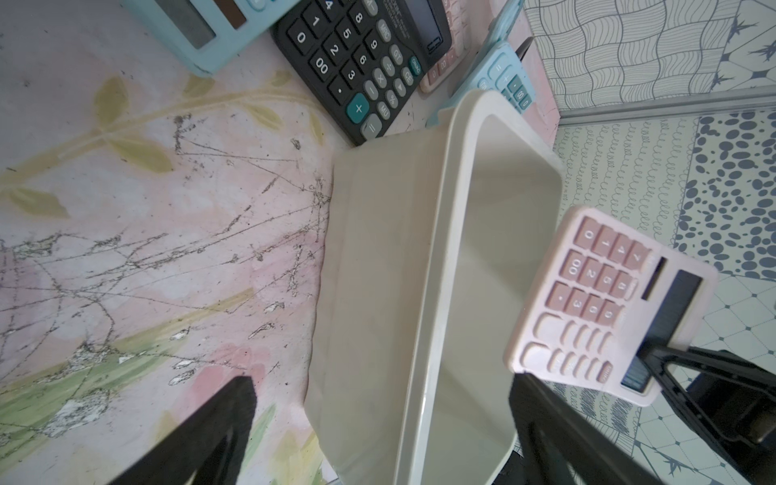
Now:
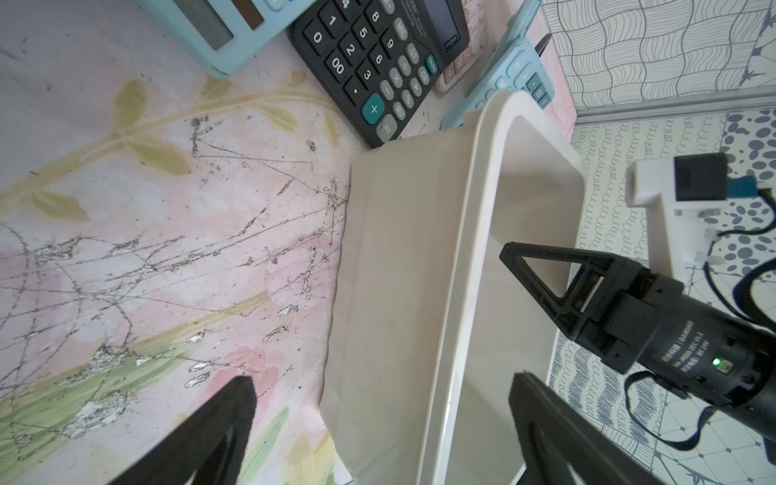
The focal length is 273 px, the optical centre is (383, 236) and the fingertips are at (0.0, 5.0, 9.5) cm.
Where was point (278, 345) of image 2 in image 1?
[264, 342]
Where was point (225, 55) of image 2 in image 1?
[207, 54]
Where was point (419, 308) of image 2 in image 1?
[398, 301]
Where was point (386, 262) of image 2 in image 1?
[368, 258]
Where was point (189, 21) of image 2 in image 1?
[170, 20]
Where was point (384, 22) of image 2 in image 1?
[367, 23]
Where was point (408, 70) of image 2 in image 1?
[392, 71]
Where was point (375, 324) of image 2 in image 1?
[358, 319]
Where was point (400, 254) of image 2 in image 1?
[381, 249]
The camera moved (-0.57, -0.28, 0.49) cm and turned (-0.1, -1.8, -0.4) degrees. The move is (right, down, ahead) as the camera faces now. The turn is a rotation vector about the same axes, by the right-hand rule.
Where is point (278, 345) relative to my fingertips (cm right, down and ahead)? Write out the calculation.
Same point in image 1: (264, 342)
Lens distortion: small
With the camera's turn undone = (264, 342) rotated by (0.1, 1.8, 0.4) degrees = (273, 339)
Shift in y = 339 - 345 = -6 px, too small to triangulate
Estimated depth ≈ 22.9 cm
Right of the camera ≈ -8.8 cm
Down from the camera ≈ 8.6 cm
Offset = (right, down, depth) - fingertips = (-8.8, 8.6, 22.9) - (0.0, 5.0, 9.5) = (-8.8, 3.6, 13.4) cm
Between the fingers? no
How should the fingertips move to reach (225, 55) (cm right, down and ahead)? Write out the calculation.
Same point in image 1: (207, 54)
Lens distortion: small
With the camera's turn undone = (207, 54) rotated by (0.1, 1.8, 0.4) degrees = (220, 56)
Shift in x = 220 - 225 = -5 px, too small to triangulate
Estimated depth ≈ 14.6 cm
Right of the camera ≈ -8.4 cm
Down from the camera ≈ -9.1 cm
Offset = (right, down, depth) - fingertips = (-8.4, -9.1, 14.6) - (0.0, 5.0, 9.5) = (-8.4, -14.1, 5.1) cm
Between the fingers? no
